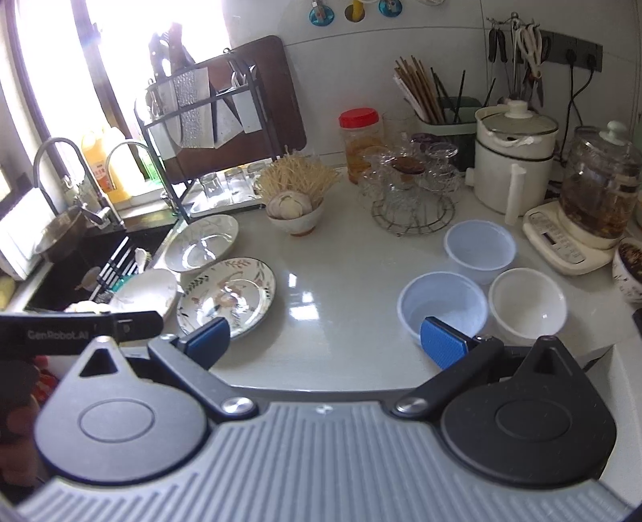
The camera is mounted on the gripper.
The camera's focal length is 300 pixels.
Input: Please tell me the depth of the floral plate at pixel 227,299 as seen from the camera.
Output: approx. 0.491 m
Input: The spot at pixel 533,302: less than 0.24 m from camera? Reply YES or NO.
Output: NO
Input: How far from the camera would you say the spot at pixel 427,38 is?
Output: approx. 0.534 m
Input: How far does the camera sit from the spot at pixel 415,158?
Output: approx. 0.522 m
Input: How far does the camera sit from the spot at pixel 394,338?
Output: approx. 0.386 m
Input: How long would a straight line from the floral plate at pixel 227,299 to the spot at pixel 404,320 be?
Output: approx. 0.303 m
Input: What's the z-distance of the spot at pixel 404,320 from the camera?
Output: approx. 0.352 m
